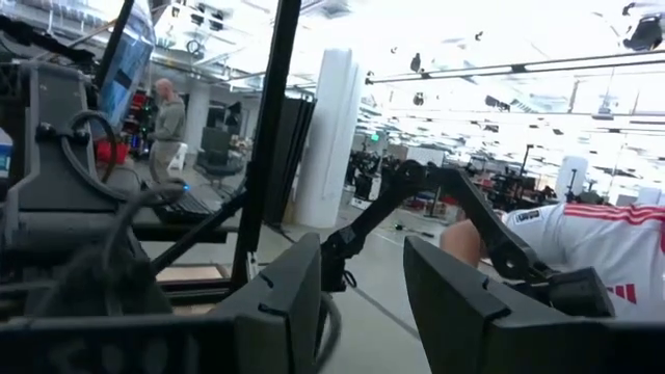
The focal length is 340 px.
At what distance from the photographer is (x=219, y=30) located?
4.714m

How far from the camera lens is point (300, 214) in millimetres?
4130

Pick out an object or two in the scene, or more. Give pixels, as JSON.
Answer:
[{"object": "person", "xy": [602, 239]}]

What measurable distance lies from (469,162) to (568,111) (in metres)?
1.455

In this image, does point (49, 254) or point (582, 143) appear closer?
point (49, 254)

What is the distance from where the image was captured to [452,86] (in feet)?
16.902

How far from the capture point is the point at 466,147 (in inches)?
207.37

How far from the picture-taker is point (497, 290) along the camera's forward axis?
0.069 metres

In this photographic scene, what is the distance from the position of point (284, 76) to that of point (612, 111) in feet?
17.410

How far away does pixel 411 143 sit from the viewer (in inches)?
215.89

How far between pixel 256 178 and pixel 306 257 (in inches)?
23.40

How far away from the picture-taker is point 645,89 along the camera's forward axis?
4168 millimetres

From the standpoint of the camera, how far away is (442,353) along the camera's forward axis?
0.078m

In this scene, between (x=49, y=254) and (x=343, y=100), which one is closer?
(x=49, y=254)

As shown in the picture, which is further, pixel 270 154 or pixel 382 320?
pixel 382 320

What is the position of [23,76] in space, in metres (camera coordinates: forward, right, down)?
(0.283, -0.265, -0.096)

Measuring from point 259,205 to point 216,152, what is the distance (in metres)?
4.040

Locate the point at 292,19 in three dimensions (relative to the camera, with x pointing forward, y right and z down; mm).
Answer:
(636, -82, -324)
